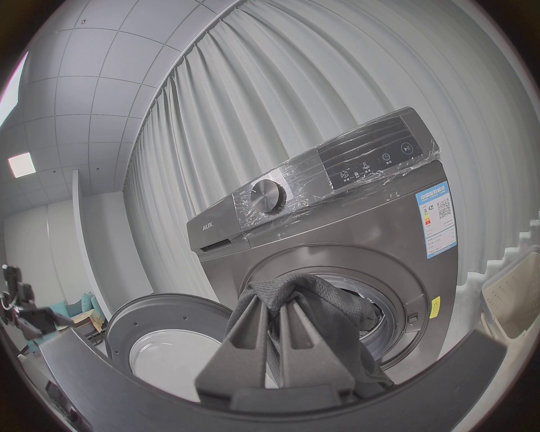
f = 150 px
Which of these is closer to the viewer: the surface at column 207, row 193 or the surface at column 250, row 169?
the surface at column 250, row 169
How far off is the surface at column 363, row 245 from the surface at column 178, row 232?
approximately 1639 millimeters
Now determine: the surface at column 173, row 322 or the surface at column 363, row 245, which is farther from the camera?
the surface at column 173, row 322
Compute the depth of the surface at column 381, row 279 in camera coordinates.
approximately 210 millimeters
